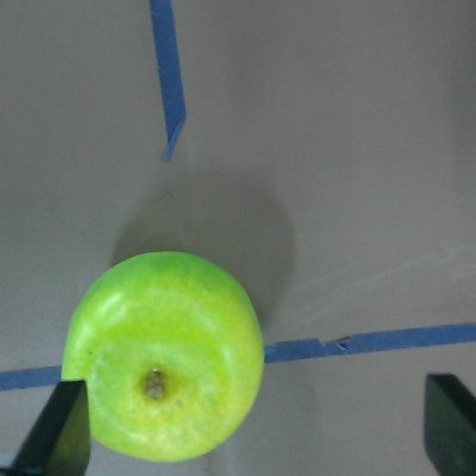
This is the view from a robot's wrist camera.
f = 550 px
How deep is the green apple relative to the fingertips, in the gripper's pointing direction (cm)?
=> 4.5 centimetres
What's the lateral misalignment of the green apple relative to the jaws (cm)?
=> Left 2.9 centimetres
